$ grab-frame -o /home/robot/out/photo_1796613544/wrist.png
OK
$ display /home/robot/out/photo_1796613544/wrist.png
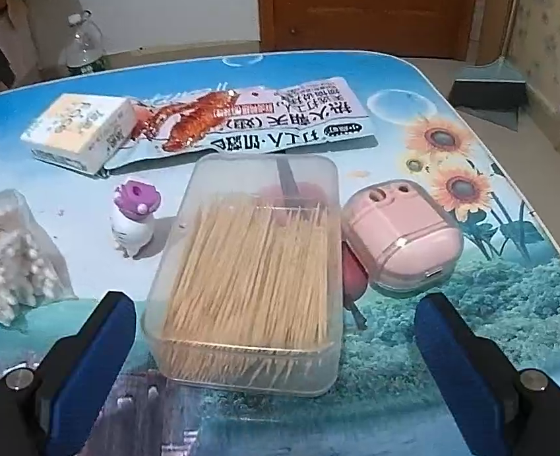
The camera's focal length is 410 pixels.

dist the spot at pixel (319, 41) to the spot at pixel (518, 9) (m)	0.831
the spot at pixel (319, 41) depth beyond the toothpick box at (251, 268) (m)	1.363
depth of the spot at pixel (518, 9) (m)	1.178
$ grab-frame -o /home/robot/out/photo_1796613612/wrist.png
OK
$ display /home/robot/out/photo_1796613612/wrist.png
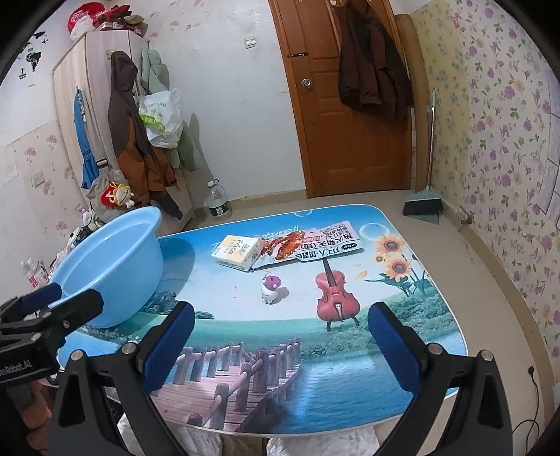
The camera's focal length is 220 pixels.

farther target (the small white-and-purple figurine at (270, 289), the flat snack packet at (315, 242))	flat snack packet
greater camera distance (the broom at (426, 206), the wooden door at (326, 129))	wooden door
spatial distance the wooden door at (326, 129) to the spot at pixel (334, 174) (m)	0.365
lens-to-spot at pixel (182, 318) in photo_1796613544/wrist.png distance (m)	0.126
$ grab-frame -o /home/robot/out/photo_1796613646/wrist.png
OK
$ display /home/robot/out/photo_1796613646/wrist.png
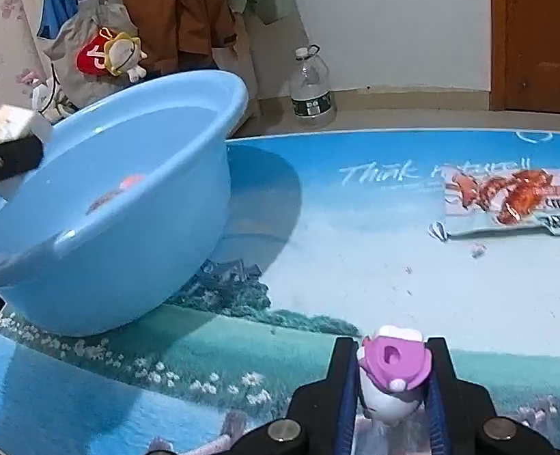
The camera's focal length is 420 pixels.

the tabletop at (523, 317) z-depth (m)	0.186
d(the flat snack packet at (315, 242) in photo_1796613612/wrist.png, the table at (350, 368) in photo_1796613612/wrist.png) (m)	0.191
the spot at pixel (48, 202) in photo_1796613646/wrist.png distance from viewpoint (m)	0.354
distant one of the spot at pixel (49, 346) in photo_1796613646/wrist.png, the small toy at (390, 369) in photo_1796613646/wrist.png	spot at pixel (49, 346) in photo_1796613646/wrist.png
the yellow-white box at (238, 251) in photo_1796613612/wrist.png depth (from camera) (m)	0.293
